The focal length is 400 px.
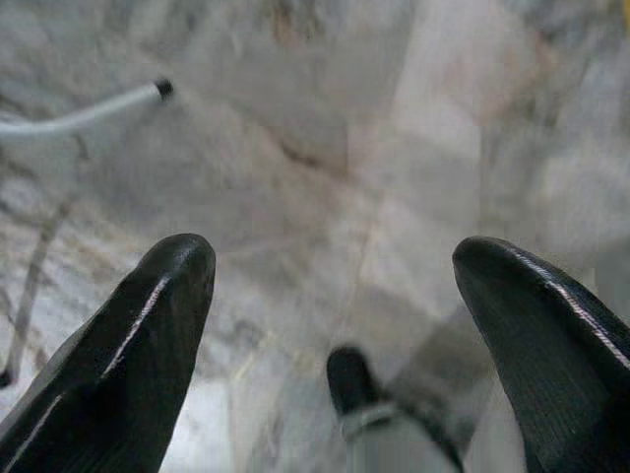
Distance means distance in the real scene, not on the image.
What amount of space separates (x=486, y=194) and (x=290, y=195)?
0.344m

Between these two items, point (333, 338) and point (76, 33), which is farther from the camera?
point (76, 33)

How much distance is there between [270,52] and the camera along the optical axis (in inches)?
30.17

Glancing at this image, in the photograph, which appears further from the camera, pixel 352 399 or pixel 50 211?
pixel 50 211

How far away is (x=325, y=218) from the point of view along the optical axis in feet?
2.299

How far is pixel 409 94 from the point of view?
2.444ft

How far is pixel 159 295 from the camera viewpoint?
69 millimetres

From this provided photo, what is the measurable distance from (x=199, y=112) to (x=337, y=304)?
0.432 meters

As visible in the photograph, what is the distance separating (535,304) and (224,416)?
660mm

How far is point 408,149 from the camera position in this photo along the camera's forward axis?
28.44 inches

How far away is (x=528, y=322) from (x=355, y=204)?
2.085ft

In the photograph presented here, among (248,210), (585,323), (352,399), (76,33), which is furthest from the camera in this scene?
(76,33)

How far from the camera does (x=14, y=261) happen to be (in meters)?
0.694

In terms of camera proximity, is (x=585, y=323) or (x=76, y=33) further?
(x=76, y=33)

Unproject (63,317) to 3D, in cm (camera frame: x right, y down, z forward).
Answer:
(-43.5, 13.6, 67.3)

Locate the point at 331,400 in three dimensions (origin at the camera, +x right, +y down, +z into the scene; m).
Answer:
(0.017, 0.261, 0.640)

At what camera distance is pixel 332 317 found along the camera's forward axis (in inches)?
26.26

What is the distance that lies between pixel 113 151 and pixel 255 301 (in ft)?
1.254

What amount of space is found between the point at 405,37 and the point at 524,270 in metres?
0.805

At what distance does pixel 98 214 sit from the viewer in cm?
70.6

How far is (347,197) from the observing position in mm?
708

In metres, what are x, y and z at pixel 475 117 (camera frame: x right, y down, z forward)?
(0.285, -0.219, 0.736)

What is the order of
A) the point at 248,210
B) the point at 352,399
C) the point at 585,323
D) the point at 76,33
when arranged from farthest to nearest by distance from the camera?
1. the point at 76,33
2. the point at 248,210
3. the point at 352,399
4. the point at 585,323
